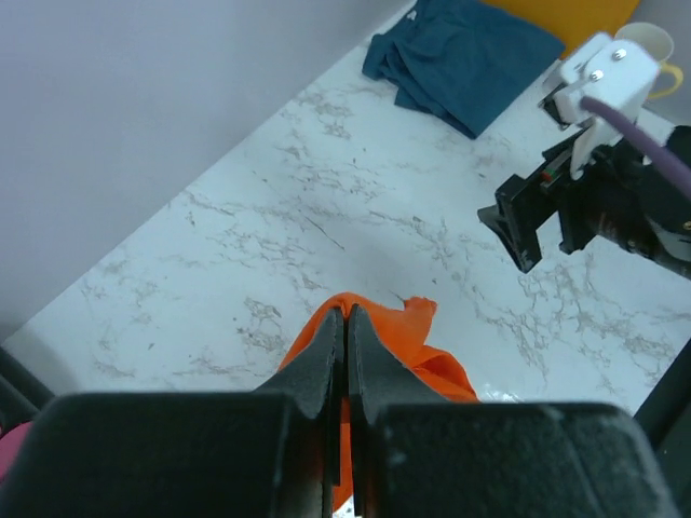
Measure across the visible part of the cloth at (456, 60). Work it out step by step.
Actual size ≈ 26.4 cm
Edges: (390, 30), (523, 90)
Apparent size = sqrt((523 - 390)^2 + (90 - 30)^2) = 146 px
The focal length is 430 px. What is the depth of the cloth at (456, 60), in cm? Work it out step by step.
Distance = focal length * actual size / apparent size = 430 * 26.4 / 146 = 77.8 cm
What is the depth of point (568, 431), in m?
0.032
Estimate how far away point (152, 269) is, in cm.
64.9
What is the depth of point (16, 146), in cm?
46.2
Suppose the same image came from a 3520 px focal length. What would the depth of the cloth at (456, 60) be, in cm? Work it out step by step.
Distance = focal length * actual size / apparent size = 3520 * 26.4 / 146 = 636.5 cm
